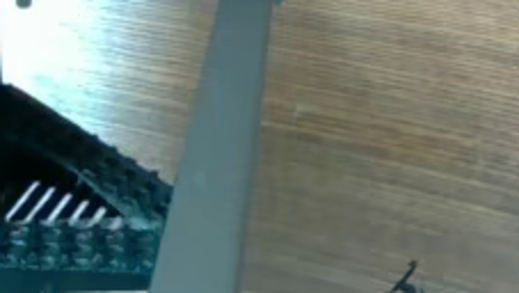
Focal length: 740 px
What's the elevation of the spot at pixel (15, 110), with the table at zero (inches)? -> 7.3 in
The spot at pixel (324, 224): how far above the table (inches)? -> 0.0 in
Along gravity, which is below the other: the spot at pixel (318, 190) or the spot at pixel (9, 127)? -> the spot at pixel (318, 190)
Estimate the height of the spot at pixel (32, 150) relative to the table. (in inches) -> 7.6 in
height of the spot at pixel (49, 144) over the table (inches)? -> 7.5 in
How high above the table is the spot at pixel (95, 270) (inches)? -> 8.6 in
